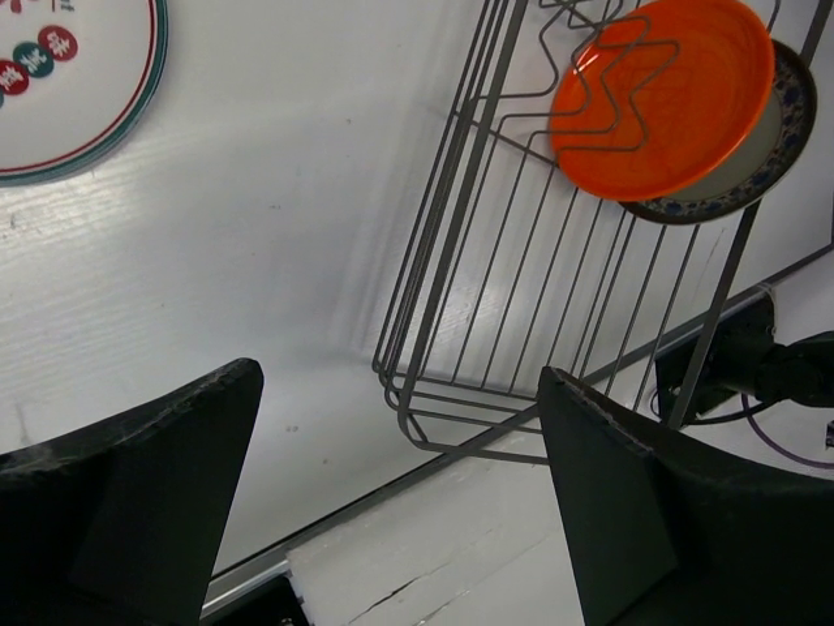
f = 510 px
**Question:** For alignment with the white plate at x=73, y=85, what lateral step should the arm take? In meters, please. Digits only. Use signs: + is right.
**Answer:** -0.175

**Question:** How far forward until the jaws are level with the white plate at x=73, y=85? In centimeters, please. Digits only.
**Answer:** 17.8

